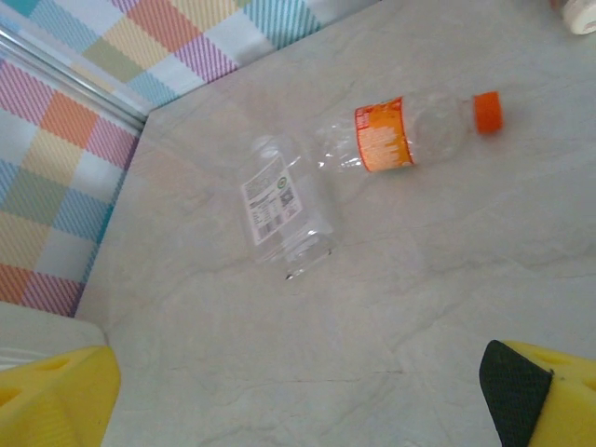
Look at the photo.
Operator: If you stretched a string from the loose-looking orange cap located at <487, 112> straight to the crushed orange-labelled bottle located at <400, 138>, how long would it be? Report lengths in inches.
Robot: 2.6 inches
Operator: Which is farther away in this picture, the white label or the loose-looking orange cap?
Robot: The white label
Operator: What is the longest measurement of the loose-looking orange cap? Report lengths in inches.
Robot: 1.3 inches
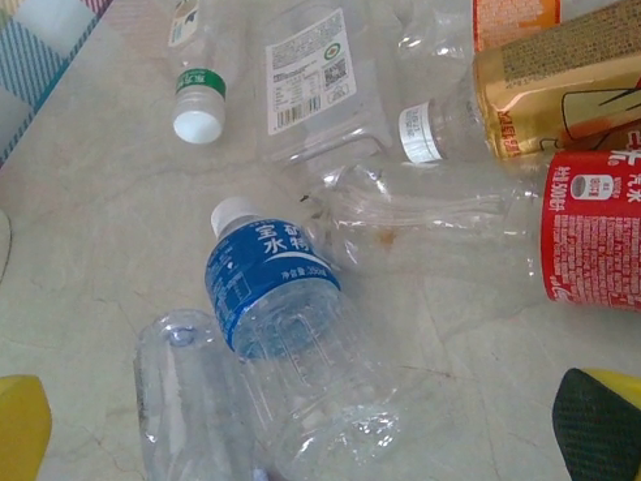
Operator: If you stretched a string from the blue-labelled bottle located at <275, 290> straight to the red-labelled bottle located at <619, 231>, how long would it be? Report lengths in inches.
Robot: 5.6 inches
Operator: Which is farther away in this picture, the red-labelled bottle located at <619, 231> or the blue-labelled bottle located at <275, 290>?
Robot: The blue-labelled bottle
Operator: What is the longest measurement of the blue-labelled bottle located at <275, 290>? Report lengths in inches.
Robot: 5.9 inches
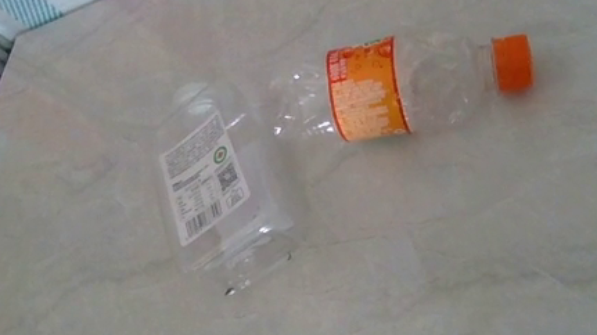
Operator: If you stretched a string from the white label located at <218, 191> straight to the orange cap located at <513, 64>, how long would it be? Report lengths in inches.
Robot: 7.5 inches
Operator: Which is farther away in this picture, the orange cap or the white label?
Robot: The white label
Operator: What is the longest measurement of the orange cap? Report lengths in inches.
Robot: 1.2 inches
